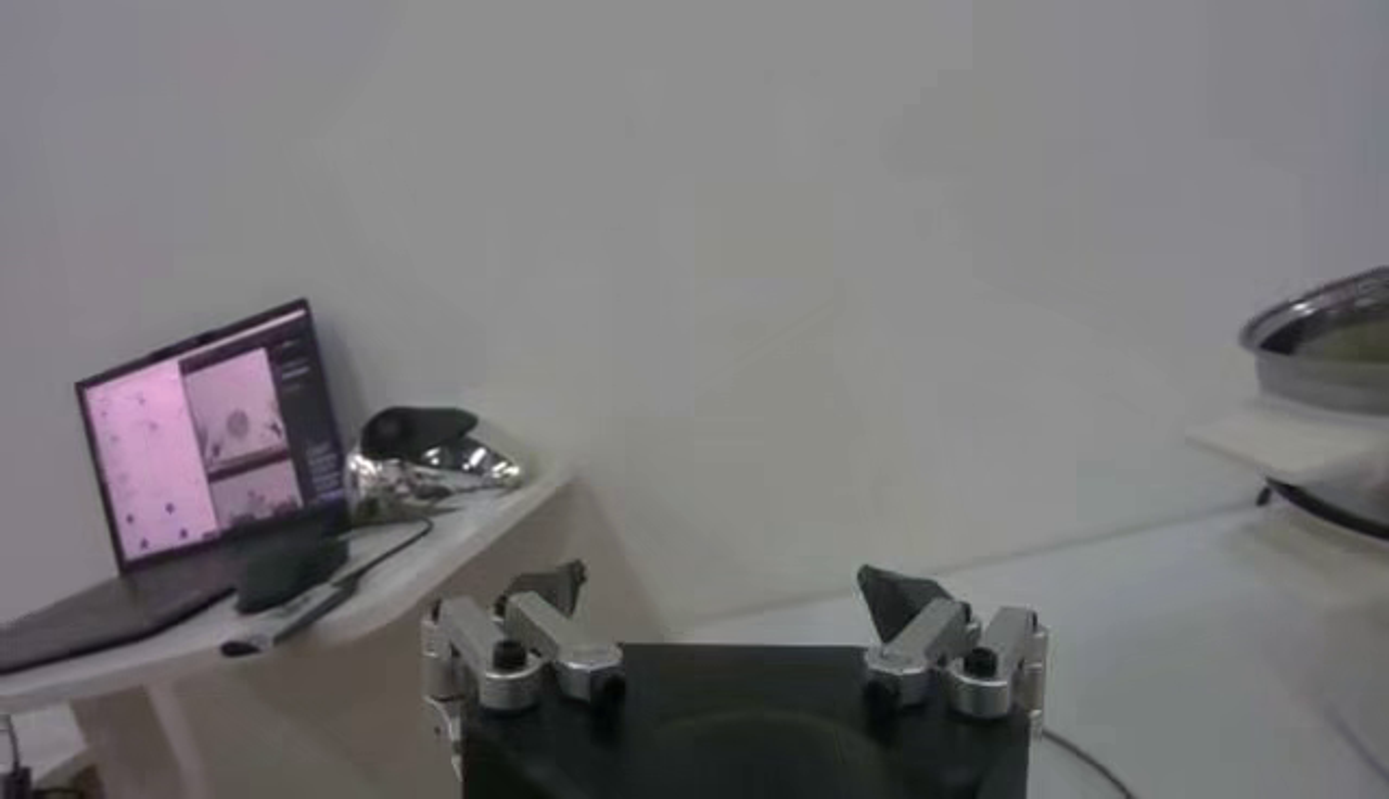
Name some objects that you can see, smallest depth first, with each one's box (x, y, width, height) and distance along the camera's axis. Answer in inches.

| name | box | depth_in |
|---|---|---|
| shiny silver object | [1239, 267, 150, 148] | 15.0 |
| black computer mouse | [237, 538, 110, 76] | 20.2 |
| shiny silver object | [345, 423, 182, 96] | 28.6 |
| black laptop | [0, 300, 347, 373] | 33.0 |

